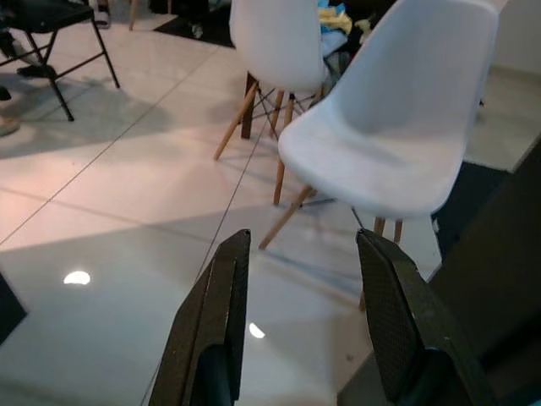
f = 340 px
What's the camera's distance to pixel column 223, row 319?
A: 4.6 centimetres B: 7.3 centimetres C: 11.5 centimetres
B

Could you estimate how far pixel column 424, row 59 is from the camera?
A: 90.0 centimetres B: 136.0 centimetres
A

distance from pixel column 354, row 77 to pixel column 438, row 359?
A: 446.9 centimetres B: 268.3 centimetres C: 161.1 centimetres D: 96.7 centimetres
D

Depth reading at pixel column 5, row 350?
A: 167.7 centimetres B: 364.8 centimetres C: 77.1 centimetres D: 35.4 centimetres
C

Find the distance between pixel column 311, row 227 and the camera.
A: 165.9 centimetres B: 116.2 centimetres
B

